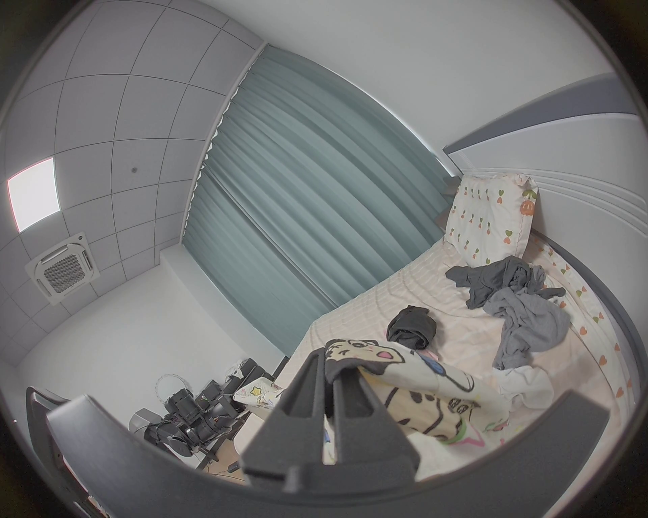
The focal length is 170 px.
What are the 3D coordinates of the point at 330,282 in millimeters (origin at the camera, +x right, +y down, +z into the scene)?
(78, 246, 1870)

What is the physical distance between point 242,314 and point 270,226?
69.24 inches

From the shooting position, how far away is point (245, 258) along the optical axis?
7.185 feet

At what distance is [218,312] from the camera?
2.54 meters

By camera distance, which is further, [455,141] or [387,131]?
[387,131]

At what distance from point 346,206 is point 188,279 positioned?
2809 mm

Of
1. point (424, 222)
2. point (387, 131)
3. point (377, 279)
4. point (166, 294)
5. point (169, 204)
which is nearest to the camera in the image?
point (387, 131)

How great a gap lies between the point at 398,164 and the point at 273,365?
3.25m

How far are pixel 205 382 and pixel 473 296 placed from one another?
325.8cm

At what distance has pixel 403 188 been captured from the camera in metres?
1.33

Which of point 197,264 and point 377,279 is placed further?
point 197,264

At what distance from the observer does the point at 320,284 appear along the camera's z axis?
6.336ft

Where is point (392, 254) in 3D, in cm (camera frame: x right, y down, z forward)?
(62.5, -4.7, 152.3)

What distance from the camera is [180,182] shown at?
71.84 inches

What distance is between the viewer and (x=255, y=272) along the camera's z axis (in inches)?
87.68

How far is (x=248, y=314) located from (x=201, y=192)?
2.03 metres

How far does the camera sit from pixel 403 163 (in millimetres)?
1245

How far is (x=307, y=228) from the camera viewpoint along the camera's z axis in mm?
1720

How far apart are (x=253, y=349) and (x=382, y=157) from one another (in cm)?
312.2

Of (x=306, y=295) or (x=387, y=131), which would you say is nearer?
(x=387, y=131)

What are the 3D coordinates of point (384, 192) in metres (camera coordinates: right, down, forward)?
(0.504, -0.554, 1.354)

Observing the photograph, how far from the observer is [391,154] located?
4.076ft

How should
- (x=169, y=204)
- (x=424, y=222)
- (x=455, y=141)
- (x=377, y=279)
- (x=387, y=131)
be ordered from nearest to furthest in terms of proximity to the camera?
(x=455, y=141) < (x=387, y=131) < (x=424, y=222) < (x=377, y=279) < (x=169, y=204)
